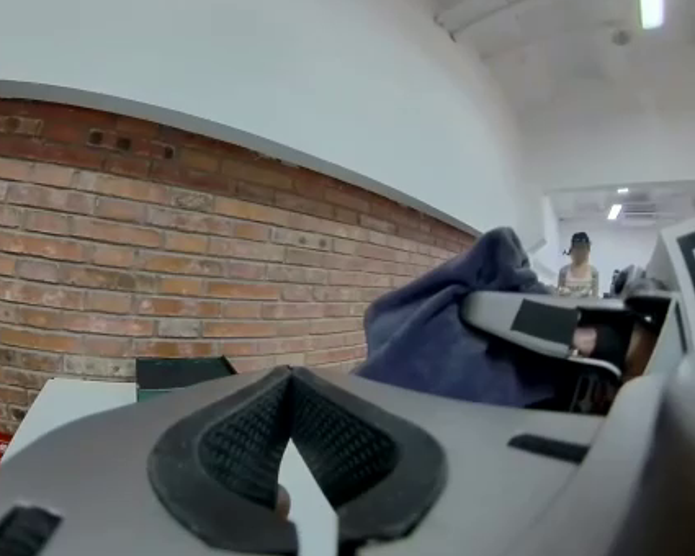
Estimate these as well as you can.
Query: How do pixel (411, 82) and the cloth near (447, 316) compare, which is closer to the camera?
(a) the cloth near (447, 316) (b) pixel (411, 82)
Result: a
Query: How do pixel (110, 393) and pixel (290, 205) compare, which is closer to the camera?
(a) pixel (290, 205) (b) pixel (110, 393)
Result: b
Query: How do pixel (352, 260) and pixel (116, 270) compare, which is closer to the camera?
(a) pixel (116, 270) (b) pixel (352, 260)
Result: a
